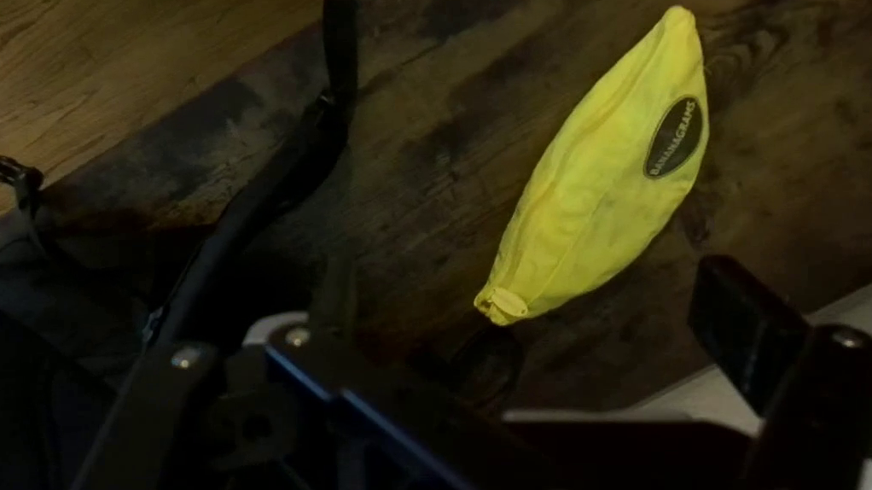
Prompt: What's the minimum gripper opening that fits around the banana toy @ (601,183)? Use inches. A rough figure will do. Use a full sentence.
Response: In reality, the banana toy @ (601,183) is 3 inches wide.

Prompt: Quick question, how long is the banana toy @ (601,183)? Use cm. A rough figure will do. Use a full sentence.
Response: At its longest, the banana toy @ (601,183) measures roughly 20 centimeters.

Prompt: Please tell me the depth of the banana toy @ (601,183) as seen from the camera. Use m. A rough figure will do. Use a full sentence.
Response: Looking through the camera, the banana toy @ (601,183) is about 0.37 meters away.

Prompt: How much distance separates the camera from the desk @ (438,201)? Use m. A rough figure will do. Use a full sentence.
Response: From the viewpoint of this photo, the desk @ (438,201) is 0.42 meters away.

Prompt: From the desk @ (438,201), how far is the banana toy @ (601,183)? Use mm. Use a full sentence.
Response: The direct distance between the desk @ (438,201) and the banana toy @ (601,183) works out to 108 millimeters.

